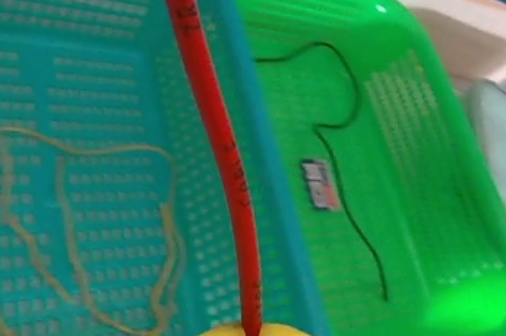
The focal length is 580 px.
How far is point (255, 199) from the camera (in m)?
0.41
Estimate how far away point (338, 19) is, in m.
0.62
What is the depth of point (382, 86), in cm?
64.4
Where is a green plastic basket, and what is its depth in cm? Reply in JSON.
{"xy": [446, 301], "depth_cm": 55.9}
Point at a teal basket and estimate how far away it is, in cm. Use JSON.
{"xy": [2, 12], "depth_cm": 44.0}
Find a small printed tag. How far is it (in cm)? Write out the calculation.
Pixel: (318, 173)
Edge pixels: (313, 160), (328, 209)
Size in the image = sqrt((328 - 313)**2 + (209 - 160)**2) = 51 px
True size ~ 5.1 cm
Distance = focal length * true size / size in the image = 580 * 5.1 / 51 = 58.0 cm
